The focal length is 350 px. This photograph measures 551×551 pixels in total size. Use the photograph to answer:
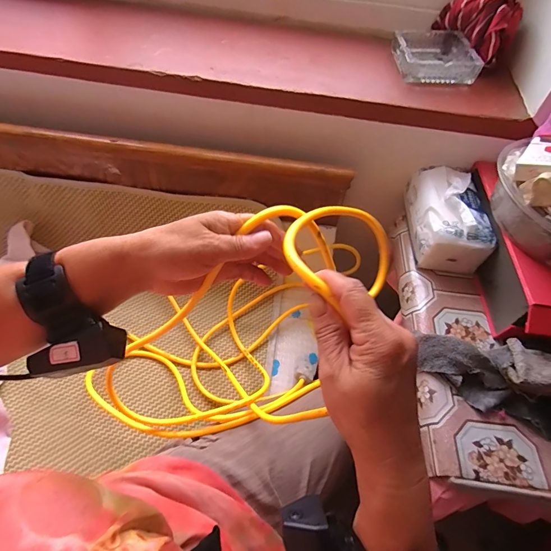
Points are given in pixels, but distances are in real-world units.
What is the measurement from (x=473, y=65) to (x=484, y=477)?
1.848ft

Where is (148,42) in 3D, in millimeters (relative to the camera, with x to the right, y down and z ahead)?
(-212, -388, 586)

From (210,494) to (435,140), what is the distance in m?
0.58

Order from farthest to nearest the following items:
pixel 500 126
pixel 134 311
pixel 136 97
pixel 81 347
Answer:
pixel 134 311 > pixel 136 97 > pixel 500 126 > pixel 81 347

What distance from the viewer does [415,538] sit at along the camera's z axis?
0.20 metres

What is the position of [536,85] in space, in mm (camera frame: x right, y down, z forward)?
(412, -301, 556)

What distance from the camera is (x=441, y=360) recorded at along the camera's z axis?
436mm

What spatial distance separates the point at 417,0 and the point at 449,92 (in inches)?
7.44

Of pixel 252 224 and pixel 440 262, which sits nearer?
pixel 252 224

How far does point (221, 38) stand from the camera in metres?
0.59

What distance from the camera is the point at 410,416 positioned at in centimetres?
21.6

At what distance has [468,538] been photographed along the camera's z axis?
0.99 m

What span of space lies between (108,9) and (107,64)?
0.19 m

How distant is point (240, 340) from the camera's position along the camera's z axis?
1.999 feet

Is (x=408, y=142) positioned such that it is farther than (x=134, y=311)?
No

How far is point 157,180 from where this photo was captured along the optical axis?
23.73 inches

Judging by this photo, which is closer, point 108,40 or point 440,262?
point 440,262

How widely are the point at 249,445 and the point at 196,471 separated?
2.70 inches

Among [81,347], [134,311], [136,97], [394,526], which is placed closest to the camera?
[394,526]

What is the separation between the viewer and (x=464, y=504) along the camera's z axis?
1.261 feet

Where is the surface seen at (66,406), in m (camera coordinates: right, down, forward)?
(-0.320, 0.201, 0.539)

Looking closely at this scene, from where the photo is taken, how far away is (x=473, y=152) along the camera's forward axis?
1.815 feet

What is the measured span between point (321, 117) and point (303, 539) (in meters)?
0.54
